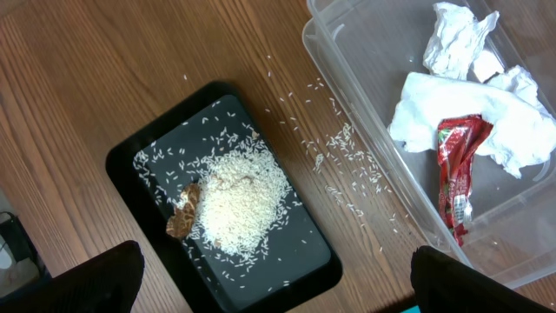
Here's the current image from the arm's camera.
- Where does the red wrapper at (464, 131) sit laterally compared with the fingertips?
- 19.6 cm right
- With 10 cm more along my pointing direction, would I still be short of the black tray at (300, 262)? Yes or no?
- yes
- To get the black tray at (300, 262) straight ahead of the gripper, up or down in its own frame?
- down
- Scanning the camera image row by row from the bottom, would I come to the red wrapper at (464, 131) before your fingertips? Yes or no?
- no
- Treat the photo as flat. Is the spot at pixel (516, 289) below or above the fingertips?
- below
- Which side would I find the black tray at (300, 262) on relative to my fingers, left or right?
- right
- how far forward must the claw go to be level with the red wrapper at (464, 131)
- about 20.7 cm
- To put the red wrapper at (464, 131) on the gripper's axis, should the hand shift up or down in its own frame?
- down
